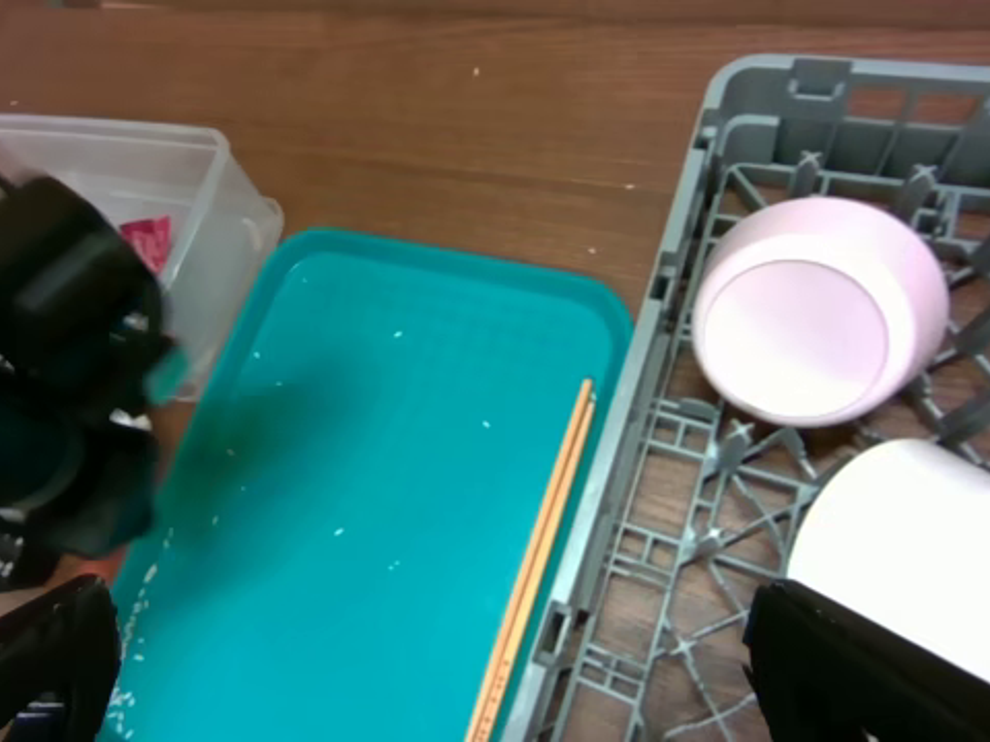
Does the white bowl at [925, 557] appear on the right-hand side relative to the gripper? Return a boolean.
True
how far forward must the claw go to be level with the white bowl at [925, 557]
~134 mm.
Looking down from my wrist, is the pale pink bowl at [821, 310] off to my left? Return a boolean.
False
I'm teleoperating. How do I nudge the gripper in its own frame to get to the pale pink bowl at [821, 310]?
177 mm to the right / 32 mm down / 219 mm forward.
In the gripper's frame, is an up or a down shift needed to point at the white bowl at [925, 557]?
Down.
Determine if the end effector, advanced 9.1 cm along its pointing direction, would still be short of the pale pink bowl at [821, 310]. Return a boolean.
True
